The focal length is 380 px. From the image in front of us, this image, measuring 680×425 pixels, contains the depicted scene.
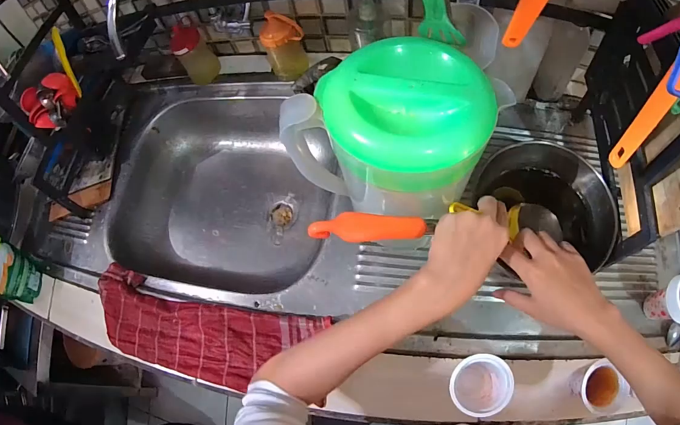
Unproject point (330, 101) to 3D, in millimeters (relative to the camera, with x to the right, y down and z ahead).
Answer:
(-11, -97, 322)

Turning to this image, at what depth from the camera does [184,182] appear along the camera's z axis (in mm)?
762

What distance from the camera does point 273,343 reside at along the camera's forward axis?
0.487 m

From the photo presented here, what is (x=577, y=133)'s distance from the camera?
1.818ft

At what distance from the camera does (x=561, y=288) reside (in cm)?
30.5

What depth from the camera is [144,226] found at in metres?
0.702

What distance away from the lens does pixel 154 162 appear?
0.765m

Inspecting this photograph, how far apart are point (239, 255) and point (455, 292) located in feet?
1.567

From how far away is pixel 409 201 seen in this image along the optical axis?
38.1 cm

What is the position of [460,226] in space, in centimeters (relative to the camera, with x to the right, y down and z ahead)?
(11.0, 1.3, 33.1)

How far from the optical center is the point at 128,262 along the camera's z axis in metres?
0.636

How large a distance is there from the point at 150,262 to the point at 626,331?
0.766 metres

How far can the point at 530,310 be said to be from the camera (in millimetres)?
328

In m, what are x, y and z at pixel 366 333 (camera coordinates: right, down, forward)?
(0.021, 0.107, 0.319)

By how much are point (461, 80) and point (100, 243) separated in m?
0.683

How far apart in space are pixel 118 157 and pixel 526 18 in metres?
0.771
